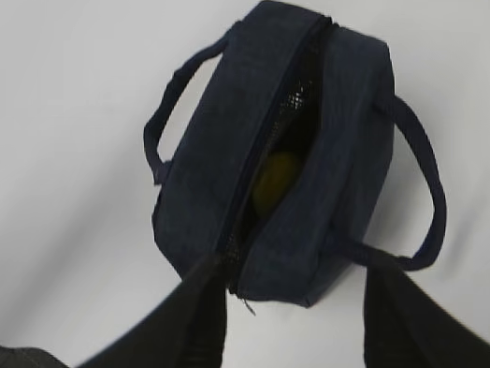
1. Relative to the hand, does the bag at column 324, row 86 fall on the left or right?
A: right
B: left
A
2. how far ahead along the gripper direction is the bag at column 324, row 86
A: 8.5 inches
B: 17.5 inches
A
3. How far do you have to raise or lower the gripper, in its own frame, to point straight at the bag at column 324, row 86?
up 0.2 inches
